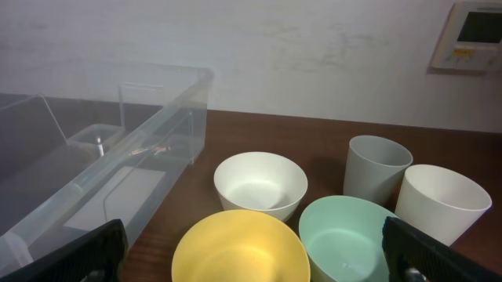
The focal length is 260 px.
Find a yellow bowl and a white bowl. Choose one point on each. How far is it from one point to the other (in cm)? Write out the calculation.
Yellow bowl: at (239, 247), depth ≈ 27.9 cm
White bowl: at (260, 180), depth ≈ 38.0 cm
Offset across the image ≈ 6.4 cm
Depth offset = 38.0 − 27.9 = 10.1 cm
Straight-line distance = √(offset across the image² + depth offset²) = √(6.4² + 10.1²) = 12.0 cm
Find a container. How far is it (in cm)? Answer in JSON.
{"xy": [103, 117], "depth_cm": 49.3}
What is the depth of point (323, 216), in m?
0.300
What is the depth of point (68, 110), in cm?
43.8
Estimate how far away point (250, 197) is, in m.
0.355
